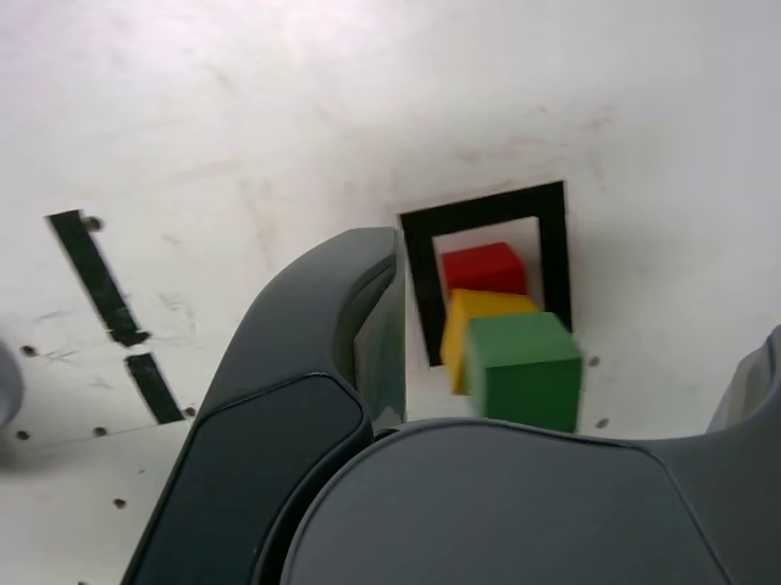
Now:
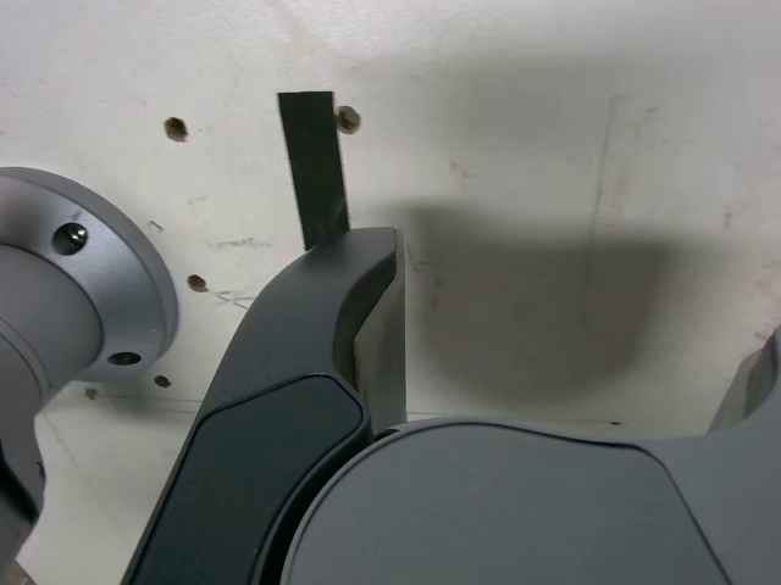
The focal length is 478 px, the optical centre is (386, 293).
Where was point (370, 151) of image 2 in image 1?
[115, 239]
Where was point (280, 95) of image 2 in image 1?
[49, 217]
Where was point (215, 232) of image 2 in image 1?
[32, 311]
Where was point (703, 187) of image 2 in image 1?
[317, 221]
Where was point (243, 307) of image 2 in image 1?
[68, 361]
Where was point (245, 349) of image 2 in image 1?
on the gripper
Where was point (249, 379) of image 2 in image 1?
on the gripper
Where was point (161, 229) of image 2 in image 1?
out of view
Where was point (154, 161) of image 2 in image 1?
out of view
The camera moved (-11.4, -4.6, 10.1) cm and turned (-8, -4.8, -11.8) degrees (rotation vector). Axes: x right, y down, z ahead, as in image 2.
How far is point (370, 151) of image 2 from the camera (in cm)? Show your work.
Same point in image 1: (115, 239)
Lens distortion: small
Corrected for the turn = (115, 239) rotated by (8, 4.8, 11.8) degrees = (181, 124)
Shift in x = 181 - 370 = -189 px
Pixels from centre = 181 - 386 = -205 px
Depth = (focal length · move right - pixels from centre · move ahead) / shift = (478 · (-11.4) - (-205) · 10.1) / (-189) = (-5449.2 - (-2070.5)) / (-189) = -3378.7 / (-189) = 17.9 cm
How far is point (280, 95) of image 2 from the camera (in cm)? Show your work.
Same point in image 1: (49, 217)
Lens distortion: small
Corrected for the turn = (49, 217) rotated by (8, 4.8, 11.8) degrees = (122, 89)
Shift in x = 122 - 280 = -158 px
Pixels from centre = 122 - 386 = -264 px
Depth = (focal length · move right - pixels from centre · move ahead) / shift = (478 · (-11.4) - (-264) · 10.1) / (-158) = (-5449.2 - (-2666.4)) / (-158) = -2782.8 / (-158) = 17.6 cm
